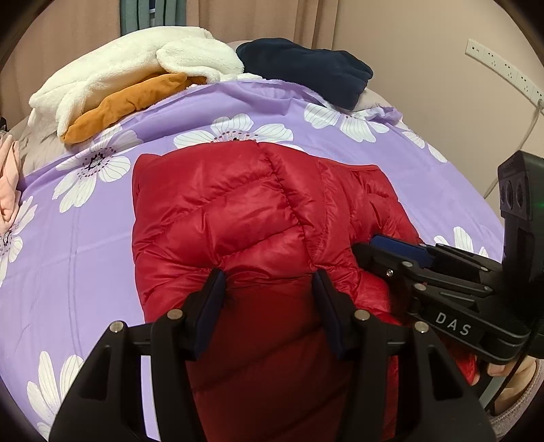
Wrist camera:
[request] Give me the range from the camera to the surface at x=352, y=316. Round it.
[reply] Around 7 cm.
[request] Depth to the surface at x=163, y=83, please. Round it.
[reply] The camera is 30 cm from the surface at x=163, y=83.
[request] quick check: the surface at x=317, y=189 or the surface at x=306, y=109 closer to cam?
[reply] That's the surface at x=317, y=189.
[request] If you stretched a string from the surface at x=317, y=189 straight to the surface at x=326, y=309, how long would it be? Round it.
[reply] Close to 7 cm.
[request] From where the camera is, is the surface at x=203, y=68 the more distant one compared to the surface at x=326, y=309? (Y/N)
[reply] Y.
[request] What's the distance between the surface at x=306, y=109 and the surface at x=203, y=68? Round it.
[reply] Roughly 25 cm in a straight line.
[request] What is the depth value of the surface at x=148, y=134? Round it.
[reply] I'd estimate 33 cm.
